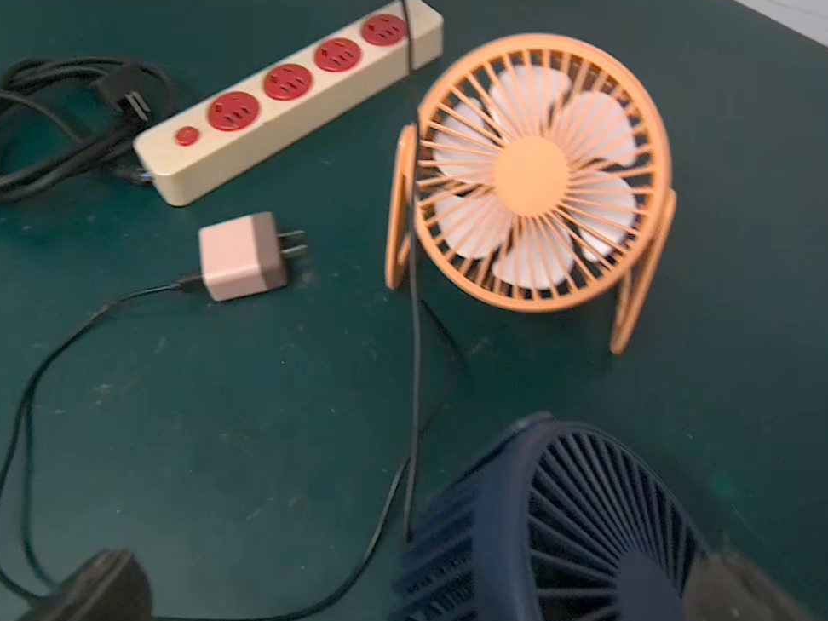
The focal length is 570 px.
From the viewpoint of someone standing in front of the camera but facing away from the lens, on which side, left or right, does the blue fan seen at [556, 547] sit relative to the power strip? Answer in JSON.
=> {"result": "right"}
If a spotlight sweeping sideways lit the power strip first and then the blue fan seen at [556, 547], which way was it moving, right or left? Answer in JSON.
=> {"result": "right"}
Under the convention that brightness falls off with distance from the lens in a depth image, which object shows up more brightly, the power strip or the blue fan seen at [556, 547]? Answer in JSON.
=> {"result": "the blue fan"}
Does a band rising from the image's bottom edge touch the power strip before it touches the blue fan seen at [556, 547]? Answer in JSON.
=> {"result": "no"}
